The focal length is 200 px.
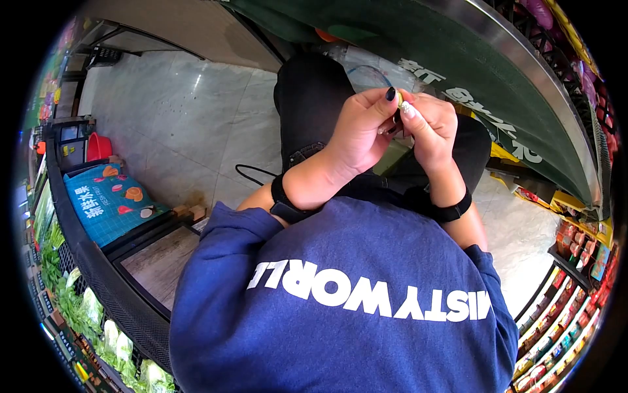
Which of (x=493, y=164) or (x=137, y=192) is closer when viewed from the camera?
(x=493, y=164)

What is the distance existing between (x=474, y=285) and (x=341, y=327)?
0.485 feet

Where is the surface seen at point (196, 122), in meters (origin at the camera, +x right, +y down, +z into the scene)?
(-0.785, -0.466, 1.032)

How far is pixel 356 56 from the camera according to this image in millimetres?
558

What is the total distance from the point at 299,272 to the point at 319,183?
11.1cm

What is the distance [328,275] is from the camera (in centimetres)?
16.2

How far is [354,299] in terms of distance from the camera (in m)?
0.15

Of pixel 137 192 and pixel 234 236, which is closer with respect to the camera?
pixel 234 236

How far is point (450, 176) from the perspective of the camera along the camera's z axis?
0.667ft

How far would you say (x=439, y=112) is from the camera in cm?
15.3

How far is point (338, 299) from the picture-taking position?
0.492 ft

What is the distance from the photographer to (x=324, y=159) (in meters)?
0.22

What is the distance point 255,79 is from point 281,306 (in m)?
1.12

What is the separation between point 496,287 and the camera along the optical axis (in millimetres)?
169

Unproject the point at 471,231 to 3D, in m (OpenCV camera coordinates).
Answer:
(0.217, 0.051, 0.228)

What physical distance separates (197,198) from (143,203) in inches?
17.39

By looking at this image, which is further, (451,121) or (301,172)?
(301,172)

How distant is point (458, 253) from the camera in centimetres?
18.0

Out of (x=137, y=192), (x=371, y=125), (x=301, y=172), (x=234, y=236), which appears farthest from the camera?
(x=137, y=192)

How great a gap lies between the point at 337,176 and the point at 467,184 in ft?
1.08

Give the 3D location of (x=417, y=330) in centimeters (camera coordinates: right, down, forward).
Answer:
(8.4, 11.6, 13.1)

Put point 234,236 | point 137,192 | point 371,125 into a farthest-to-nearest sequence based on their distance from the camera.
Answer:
point 137,192 > point 234,236 > point 371,125

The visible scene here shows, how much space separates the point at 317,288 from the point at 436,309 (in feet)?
0.38
